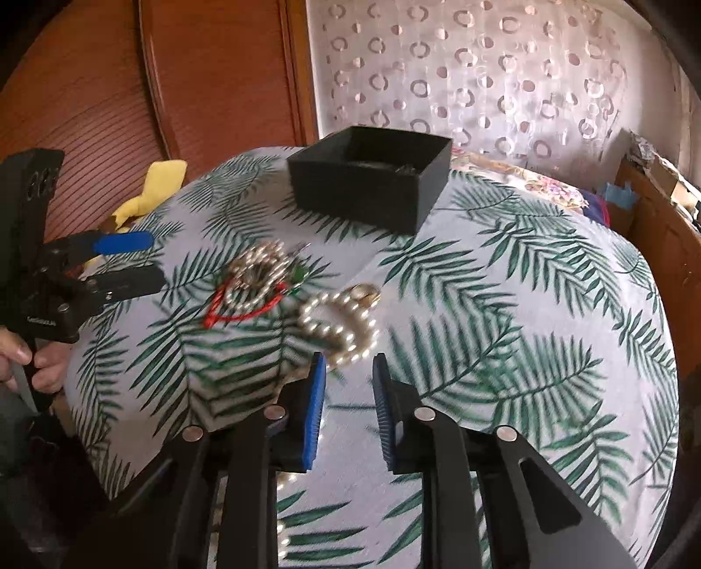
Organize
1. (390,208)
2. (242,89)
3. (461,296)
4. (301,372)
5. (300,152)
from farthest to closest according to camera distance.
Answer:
(242,89) > (300,152) > (390,208) > (461,296) > (301,372)

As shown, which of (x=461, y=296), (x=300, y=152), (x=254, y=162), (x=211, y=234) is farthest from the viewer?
(x=254, y=162)

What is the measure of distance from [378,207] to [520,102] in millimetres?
1938

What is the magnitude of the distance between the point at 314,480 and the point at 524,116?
2.123 meters

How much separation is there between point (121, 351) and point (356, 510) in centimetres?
21.0

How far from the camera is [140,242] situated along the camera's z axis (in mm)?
187

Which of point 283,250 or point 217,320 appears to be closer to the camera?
point 217,320

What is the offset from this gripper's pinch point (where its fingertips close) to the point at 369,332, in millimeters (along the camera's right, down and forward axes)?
(10, -15, 24)

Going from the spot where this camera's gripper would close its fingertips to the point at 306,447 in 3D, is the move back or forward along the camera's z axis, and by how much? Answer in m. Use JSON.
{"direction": "back", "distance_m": 0.061}

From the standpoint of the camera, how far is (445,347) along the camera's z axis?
0.489 feet

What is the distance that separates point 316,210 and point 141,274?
0.171 m

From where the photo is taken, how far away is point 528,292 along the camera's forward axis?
0.556ft

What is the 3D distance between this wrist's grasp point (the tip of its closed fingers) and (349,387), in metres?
0.016

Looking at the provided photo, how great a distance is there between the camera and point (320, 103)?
1894 mm

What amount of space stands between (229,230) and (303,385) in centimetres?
21.3

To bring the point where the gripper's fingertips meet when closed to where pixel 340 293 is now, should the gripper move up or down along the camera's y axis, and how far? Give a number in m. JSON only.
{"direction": "up", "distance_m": 0.038}

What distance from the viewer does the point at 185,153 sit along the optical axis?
0.735 meters

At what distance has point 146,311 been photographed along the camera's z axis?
0.187 meters

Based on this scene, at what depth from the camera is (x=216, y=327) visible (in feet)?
0.563

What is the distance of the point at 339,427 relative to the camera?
12.4 cm

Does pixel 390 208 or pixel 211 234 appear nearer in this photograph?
pixel 390 208

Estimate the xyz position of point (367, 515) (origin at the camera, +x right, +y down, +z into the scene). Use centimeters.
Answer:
(0.8, 10.1, 9.3)

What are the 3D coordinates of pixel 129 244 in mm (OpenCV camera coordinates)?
(-197, -45, 179)

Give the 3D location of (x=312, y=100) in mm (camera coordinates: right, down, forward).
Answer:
(-317, -1658, 1840)

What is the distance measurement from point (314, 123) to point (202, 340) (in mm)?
2407

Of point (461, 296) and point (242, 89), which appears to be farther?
point (242, 89)

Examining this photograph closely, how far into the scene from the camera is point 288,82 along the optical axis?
98.6cm
